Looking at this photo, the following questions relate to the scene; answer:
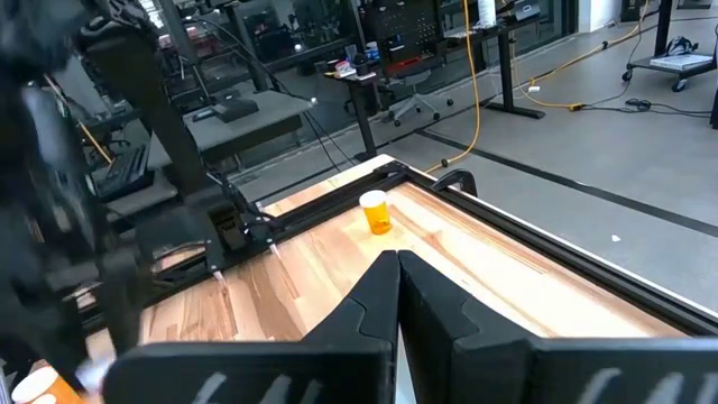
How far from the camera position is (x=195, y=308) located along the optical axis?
23.30 inches

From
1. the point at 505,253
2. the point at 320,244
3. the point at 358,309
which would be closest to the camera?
the point at 358,309

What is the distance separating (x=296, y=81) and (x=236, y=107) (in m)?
2.687

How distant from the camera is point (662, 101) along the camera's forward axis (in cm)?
280.0

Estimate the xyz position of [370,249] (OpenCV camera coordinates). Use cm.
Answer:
(0.6, 7.7, 60.9)

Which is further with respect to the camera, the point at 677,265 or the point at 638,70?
the point at 638,70

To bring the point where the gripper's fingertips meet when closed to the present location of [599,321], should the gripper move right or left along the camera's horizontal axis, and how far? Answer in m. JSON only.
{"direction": "right", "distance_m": 0.240}

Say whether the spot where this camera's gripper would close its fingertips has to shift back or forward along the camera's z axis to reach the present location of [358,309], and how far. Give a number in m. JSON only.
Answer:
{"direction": "back", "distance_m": 0.041}

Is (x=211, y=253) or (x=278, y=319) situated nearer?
(x=278, y=319)

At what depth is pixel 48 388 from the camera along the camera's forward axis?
433 millimetres

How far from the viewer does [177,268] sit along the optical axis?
0.677 m

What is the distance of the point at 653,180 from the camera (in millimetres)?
2002

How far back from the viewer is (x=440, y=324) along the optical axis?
0.064 metres

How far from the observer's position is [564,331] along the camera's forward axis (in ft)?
1.278

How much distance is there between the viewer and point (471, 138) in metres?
3.125

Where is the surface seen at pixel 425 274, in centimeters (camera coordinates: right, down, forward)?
(1.4, 1.7, 8.7)

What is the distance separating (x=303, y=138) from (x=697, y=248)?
3.160 metres

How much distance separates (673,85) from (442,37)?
204.5cm

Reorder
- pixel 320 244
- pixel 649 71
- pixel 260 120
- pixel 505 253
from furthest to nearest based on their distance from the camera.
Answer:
pixel 649 71
pixel 260 120
pixel 320 244
pixel 505 253

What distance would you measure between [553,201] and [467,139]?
120.4 centimetres

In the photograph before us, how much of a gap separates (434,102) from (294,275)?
12.404 feet

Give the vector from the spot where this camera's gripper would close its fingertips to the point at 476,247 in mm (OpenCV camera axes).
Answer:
(153, 47, 434)

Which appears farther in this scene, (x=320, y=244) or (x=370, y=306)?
(x=320, y=244)

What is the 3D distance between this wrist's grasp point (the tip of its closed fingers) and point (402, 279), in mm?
25

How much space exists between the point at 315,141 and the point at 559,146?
2296mm

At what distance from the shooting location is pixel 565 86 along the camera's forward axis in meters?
3.600

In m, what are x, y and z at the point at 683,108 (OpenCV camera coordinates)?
(2.309, -0.694, 2.623)
